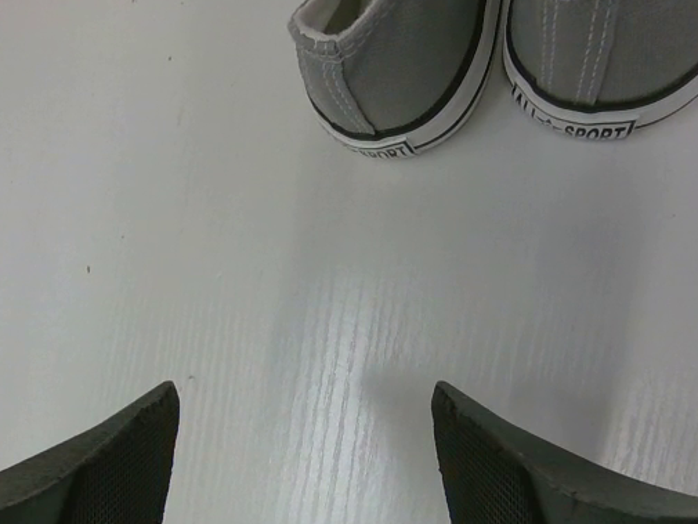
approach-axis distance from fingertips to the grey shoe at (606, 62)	57 mm.
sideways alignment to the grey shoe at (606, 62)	Right by 78 mm.
